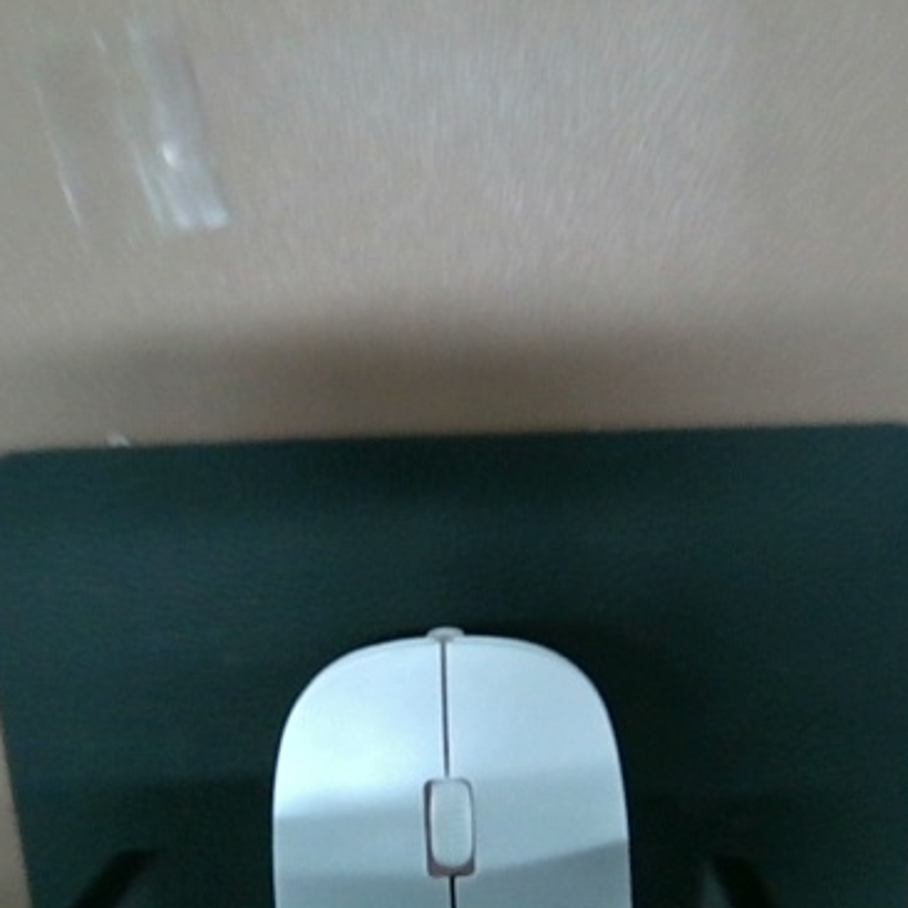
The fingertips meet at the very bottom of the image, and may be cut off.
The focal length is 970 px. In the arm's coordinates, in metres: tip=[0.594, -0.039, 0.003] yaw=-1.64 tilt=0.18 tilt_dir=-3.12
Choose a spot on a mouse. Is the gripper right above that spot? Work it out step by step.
Mouse: pixel (452, 869)
Going straight down, the gripper lands at: (436, 882)
Offset right in the image ≈ 0.003 m
Offset up in the image ≈ 0.008 m
Image right, in the arm's axes = (cos(yaw), sin(yaw)) = (cos(-1.64), sin(-1.64)) = (-0.069, -0.998)
Image up, in the arm's axes = (-sin(yaw), cos(yaw)) = (0.998, -0.069)
Move = offset right × image right + offset up × image up = 0.003 × (-0.069, -0.998) + 0.008 × (0.998, -0.069) = (0.008, -0.004) m
New position = tip + move = (0.594, -0.039) + (0.008, -0.004) = (0.602, -0.043) m
Length of the move = √(0.008² + (-0.004)²) = 0.009 m
Lined up (within 0.02 m)? 0.009 < 0.02, so yes
